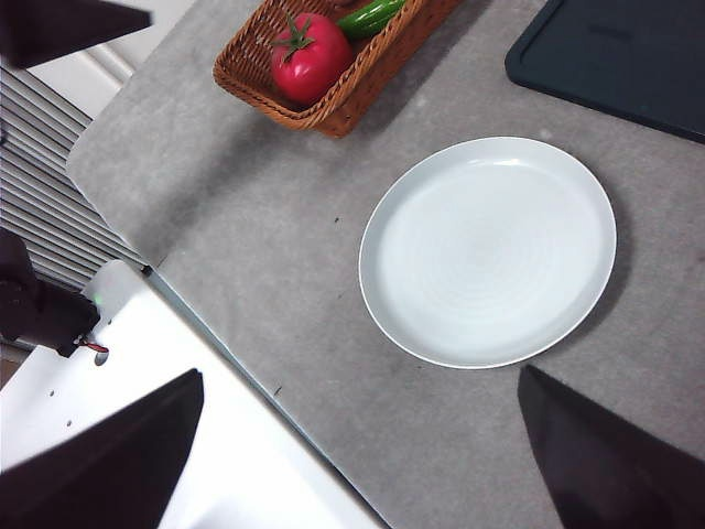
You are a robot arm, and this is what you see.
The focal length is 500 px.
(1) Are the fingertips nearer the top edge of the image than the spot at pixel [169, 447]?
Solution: yes
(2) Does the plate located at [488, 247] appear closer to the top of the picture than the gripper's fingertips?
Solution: yes
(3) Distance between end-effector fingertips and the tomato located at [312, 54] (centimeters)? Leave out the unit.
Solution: 41.3
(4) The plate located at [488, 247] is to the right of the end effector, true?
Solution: yes
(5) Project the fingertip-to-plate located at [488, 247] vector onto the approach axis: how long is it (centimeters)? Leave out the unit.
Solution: 24.6
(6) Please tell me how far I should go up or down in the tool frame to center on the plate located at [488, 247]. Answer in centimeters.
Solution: down 5.1
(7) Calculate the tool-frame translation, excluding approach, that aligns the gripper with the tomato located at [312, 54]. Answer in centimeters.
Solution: left 4.6, up 8.5
